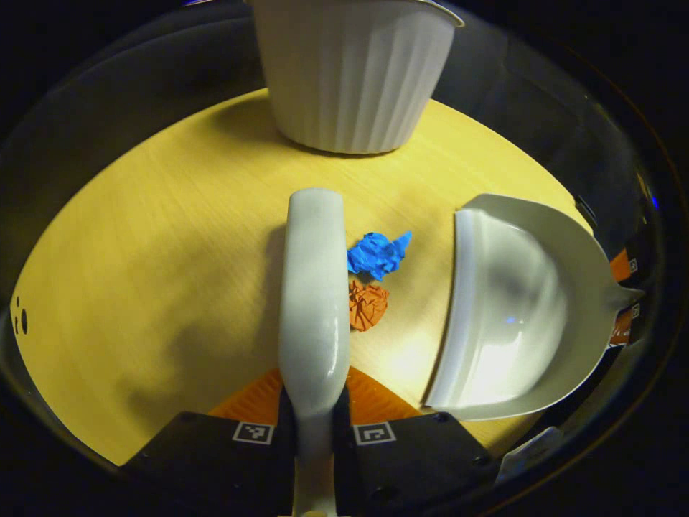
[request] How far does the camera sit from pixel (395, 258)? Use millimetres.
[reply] 171
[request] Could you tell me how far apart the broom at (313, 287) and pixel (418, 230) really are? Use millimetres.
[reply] 135
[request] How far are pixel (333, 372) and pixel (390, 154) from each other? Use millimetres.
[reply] 267
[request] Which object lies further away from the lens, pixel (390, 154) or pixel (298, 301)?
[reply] pixel (390, 154)
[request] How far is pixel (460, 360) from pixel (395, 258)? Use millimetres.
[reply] 112
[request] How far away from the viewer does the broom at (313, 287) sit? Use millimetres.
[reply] 114
